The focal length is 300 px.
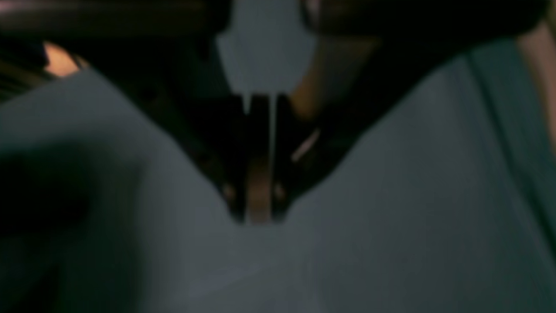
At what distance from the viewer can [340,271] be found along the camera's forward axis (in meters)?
0.210

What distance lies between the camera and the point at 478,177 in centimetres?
21.7

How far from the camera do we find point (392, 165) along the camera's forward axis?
218 millimetres

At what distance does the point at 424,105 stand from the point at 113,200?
0.752ft

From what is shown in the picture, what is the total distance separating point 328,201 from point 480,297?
11.4 centimetres

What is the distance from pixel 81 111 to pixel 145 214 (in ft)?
0.285

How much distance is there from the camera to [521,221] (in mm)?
214

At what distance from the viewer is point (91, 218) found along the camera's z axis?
21.2 centimetres

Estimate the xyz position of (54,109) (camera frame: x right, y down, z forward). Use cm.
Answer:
(-15.9, -3.3, 21.9)

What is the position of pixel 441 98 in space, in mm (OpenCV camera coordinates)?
(112, -39, 222)

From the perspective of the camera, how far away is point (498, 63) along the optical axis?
0.223 meters

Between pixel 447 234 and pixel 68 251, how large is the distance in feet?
0.855

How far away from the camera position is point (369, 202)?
21.5 cm

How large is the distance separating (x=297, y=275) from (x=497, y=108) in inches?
6.98

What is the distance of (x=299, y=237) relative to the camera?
21.2 centimetres

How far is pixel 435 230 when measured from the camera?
0.213 metres

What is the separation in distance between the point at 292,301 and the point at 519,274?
150 mm

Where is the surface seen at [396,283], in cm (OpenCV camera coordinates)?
(8.1, 8.7, 21.0)
